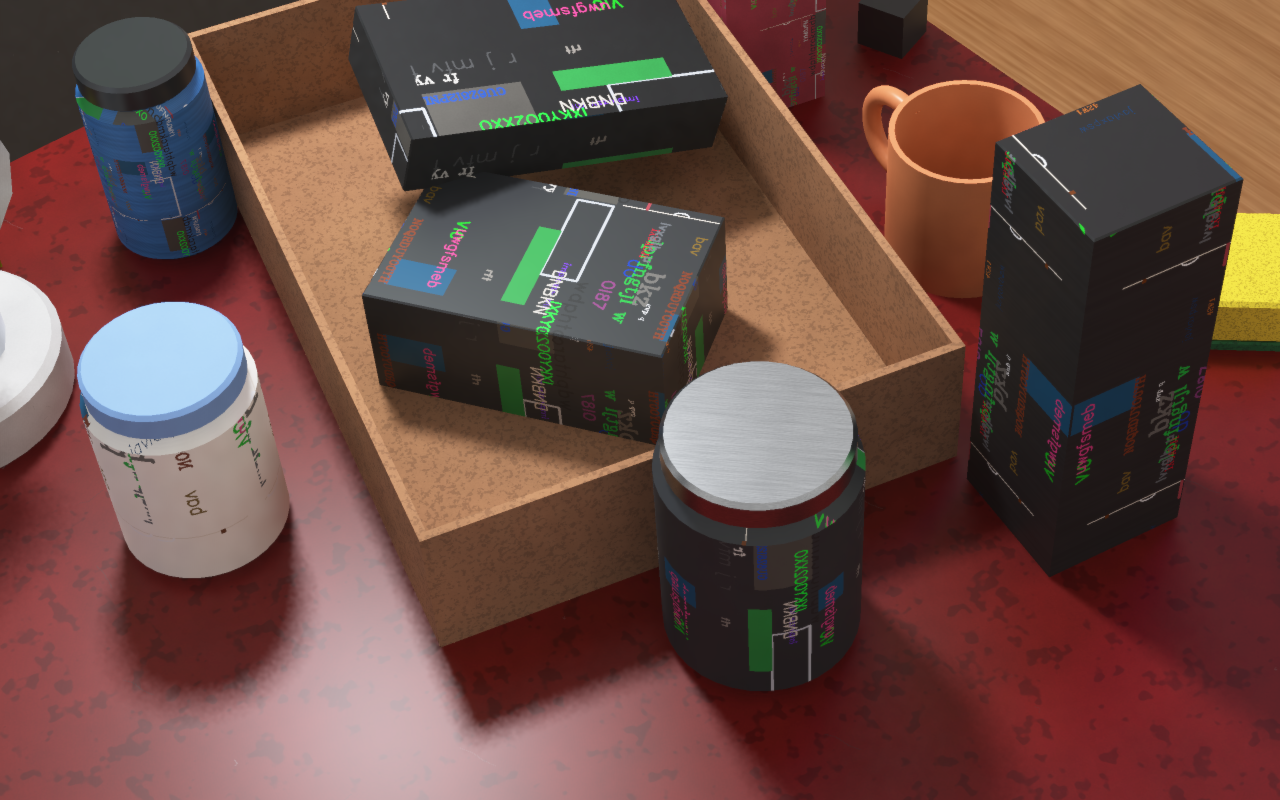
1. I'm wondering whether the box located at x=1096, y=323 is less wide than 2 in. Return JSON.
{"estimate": false}
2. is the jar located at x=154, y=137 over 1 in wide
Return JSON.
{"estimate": true}
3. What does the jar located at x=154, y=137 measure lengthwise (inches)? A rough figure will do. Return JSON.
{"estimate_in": 5}
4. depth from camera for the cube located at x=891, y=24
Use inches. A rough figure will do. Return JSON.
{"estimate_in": 49}
